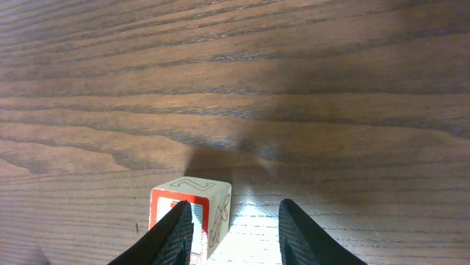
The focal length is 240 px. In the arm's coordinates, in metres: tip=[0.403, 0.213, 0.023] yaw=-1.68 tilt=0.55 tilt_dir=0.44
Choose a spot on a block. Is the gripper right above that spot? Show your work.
Block: pixel (208, 193)
Spot straight below the gripper: (252, 199)
Error right in the image: about -0.013 m
Error up in the image: about 0.008 m
Image right, in the arm's axes = (cos(yaw), sin(yaw)) = (cos(-1.68), sin(-1.68)) = (-0.109, -0.994)
Image up, in the arm's axes = (-sin(yaw), cos(yaw)) = (0.994, -0.109)
Move = error right * image right + error up * image up = -0.013 * (-0.109, -0.994) + 0.008 * (0.994, -0.109) = (0.009, 0.012) m
Goal = tip + move = (0.403, 0.213) + (0.009, 0.012) = (0.412, 0.225) m
Distance to move = sqrt(0.009^2 + 0.012^2) = 0.015 m
Lined up (within 0.02 m)? 0.015 < 0.02, so yes
